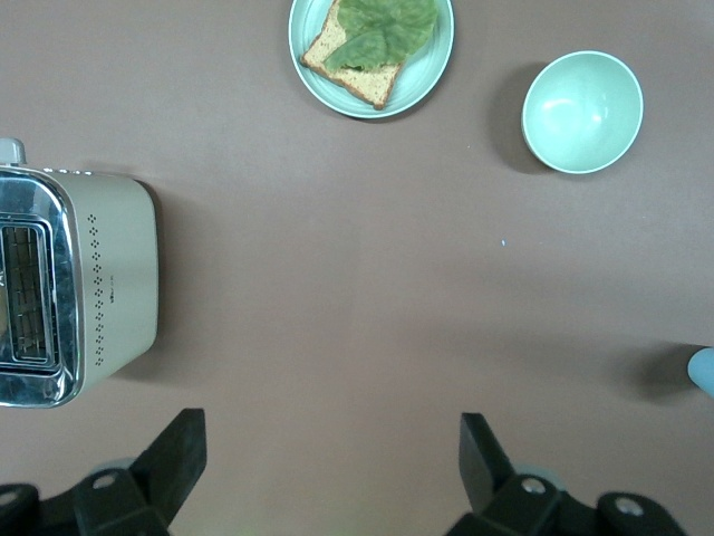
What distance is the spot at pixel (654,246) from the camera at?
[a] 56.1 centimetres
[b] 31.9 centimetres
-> a
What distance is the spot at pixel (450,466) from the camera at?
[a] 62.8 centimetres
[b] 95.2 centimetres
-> a
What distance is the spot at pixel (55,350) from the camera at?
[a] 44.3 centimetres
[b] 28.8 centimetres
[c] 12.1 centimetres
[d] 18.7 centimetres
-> a
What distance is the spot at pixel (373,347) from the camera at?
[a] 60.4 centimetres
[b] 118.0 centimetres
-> a
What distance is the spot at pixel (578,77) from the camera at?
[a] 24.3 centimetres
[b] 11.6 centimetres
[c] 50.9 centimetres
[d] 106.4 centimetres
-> c
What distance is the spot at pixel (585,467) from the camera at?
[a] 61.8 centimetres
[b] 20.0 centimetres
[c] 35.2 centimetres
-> a
